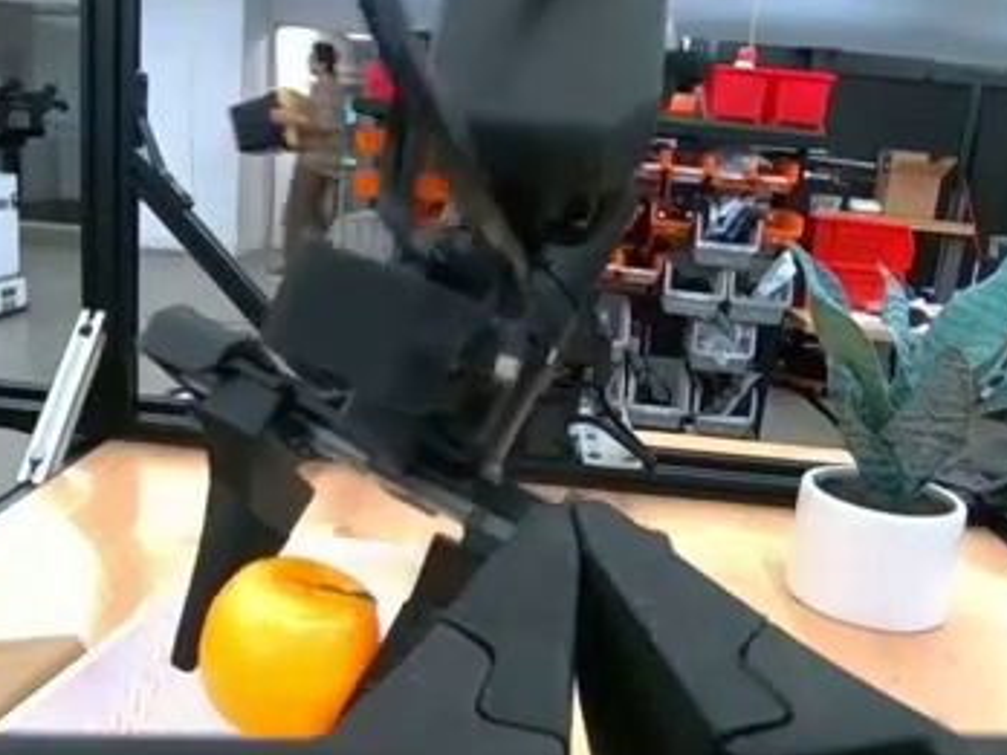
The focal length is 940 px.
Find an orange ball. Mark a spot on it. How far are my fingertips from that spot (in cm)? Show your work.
Where the fingertips would meet: at (567, 539), depth ~ 10.9 cm
Orange ball: at (293, 626), depth ~ 26.1 cm
Ahead = object depth - fingertip depth = 26.1 - 10.9 = 15.2 cm
Right of the fingertips ~ -6.1 cm
Down from the fingertips ~ 5.0 cm
Total distance = sqrt(ahead**2 + right**2 + down**2) = sqrt(15.2**2 + (-6.1)**2 + 5.0**2) = 17.1 cm
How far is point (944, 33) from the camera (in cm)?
456.0
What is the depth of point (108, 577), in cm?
53.5
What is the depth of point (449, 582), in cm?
27.2
